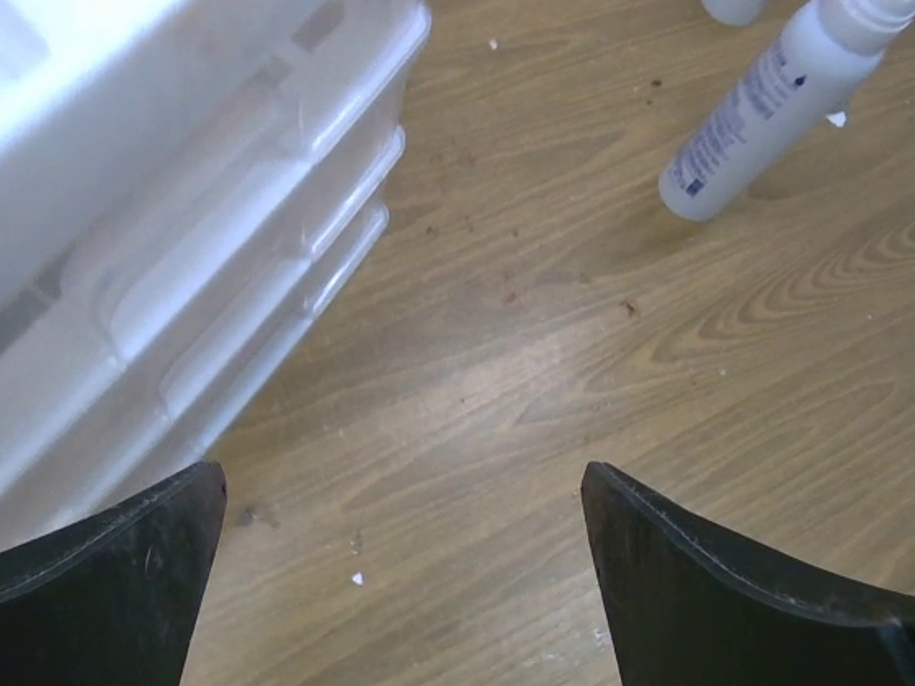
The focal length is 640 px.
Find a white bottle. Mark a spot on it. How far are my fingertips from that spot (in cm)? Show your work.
Where the fingertips would meet: pixel (401, 480), depth ≈ 14.9 cm
White bottle: pixel (829, 48), depth ≈ 27.0 cm
Ahead = object depth − fingertip depth = 27.0 − 14.9 = 12.1 cm
Right of the fingertips ≈ 17.7 cm
Down from the fingertips ≈ -16.9 cm
Distance = √(ahead² + right² + down²) = √(12.1² + 17.7² + (-16.9)²) = 27.3 cm
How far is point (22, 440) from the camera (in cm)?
16.3
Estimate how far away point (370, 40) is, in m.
0.212
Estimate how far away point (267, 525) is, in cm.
30.1
